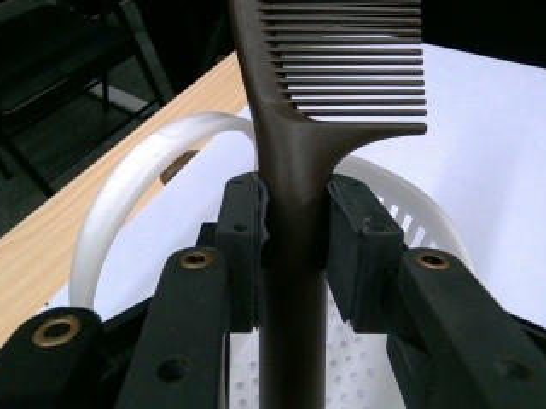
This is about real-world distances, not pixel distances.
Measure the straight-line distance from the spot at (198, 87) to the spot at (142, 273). 9.1 inches
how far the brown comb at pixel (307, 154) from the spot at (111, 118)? 58.5 inches
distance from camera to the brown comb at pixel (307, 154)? 3.9 inches
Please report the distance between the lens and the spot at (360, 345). 7.7 inches
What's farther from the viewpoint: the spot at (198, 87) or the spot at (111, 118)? The spot at (111, 118)
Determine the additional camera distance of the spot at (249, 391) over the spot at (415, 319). 4.6 inches
